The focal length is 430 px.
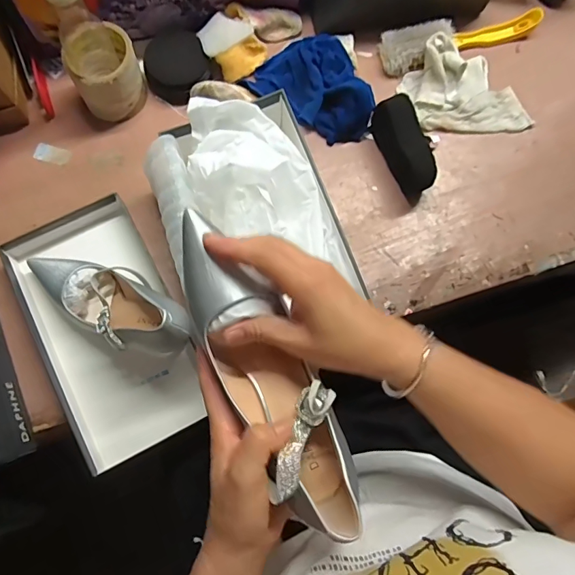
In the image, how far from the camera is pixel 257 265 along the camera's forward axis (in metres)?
0.296

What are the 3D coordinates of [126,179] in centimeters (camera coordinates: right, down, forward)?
(-22.7, -15.0, 58.6)

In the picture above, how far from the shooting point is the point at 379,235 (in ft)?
1.918

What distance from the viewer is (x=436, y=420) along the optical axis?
0.338m

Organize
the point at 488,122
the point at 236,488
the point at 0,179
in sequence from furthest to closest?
the point at 488,122 > the point at 0,179 > the point at 236,488

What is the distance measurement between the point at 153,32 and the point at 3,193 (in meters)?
0.309

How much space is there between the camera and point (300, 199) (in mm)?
478

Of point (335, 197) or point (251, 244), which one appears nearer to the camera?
point (251, 244)

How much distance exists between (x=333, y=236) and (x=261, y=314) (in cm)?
19.6

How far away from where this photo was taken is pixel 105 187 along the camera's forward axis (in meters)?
0.582

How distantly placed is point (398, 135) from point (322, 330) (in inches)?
13.83

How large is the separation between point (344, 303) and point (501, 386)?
0.131 meters

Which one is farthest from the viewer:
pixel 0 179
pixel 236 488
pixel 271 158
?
pixel 0 179

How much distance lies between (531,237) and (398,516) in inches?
16.16

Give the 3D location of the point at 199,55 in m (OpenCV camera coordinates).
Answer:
(-0.123, -0.317, 0.591)

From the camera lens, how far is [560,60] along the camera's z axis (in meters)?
0.648

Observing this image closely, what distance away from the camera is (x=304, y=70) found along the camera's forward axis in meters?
0.597

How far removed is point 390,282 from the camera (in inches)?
22.30

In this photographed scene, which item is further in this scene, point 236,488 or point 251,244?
point 251,244

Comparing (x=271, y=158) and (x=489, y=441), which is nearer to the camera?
(x=489, y=441)

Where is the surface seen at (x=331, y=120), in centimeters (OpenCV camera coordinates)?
(5.6, -22.7, 60.0)

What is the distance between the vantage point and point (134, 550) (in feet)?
3.873

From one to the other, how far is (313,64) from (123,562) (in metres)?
1.321
